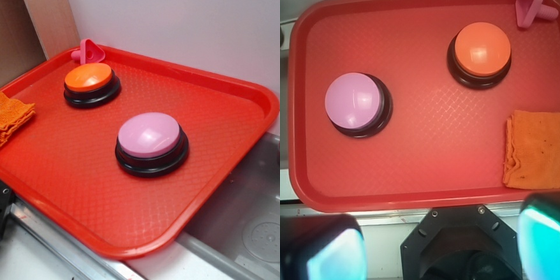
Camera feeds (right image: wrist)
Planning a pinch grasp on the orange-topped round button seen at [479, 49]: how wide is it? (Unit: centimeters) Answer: 6.7 centimeters
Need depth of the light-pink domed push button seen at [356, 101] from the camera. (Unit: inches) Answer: 10.0 inches
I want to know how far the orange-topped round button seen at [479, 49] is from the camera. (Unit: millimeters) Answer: 246 millimeters
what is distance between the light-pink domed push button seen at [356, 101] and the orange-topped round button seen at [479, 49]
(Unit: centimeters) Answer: 16.1 centimeters
